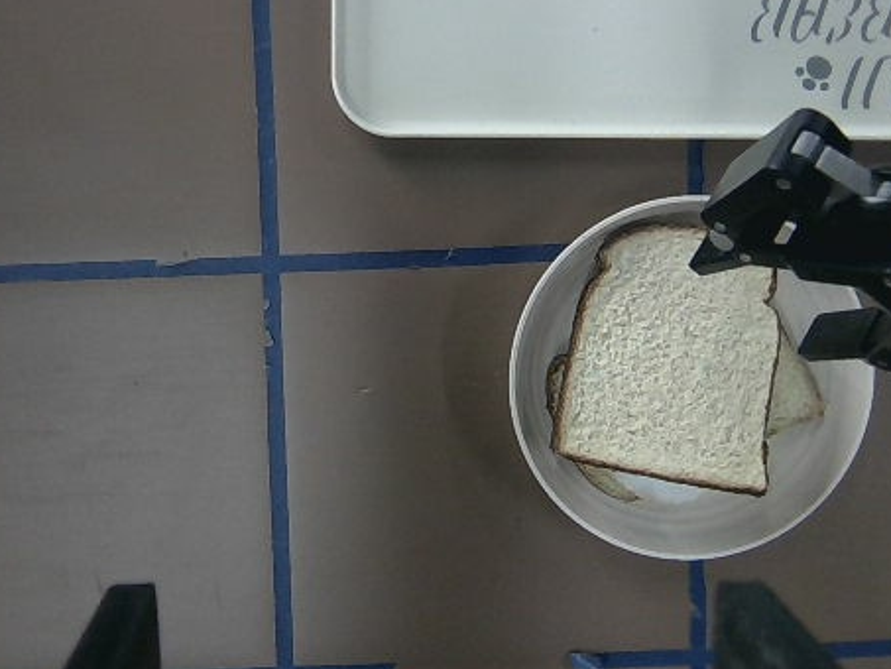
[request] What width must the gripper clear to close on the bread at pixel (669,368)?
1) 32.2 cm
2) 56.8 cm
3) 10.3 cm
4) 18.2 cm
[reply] 3
